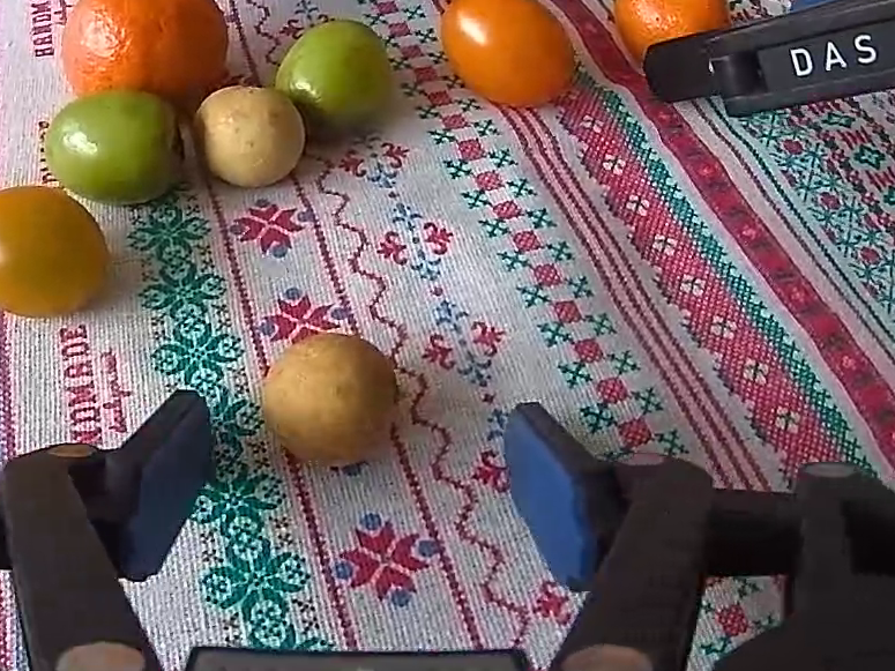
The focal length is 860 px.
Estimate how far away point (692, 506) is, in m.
0.087
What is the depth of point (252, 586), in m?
0.142
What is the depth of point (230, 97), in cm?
19.9
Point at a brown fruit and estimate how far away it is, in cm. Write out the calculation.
Position in the image: (332, 395)
Endpoints: (325, 466), (335, 332)
Span in the image = √((335 − 325)² + (466 − 332)²) = 134 px
Physical span ≈ 2.5 cm
Depth = focal length × physical span ÷ span in the image = 860 × 2.5 ÷ 134 = 16.0 cm
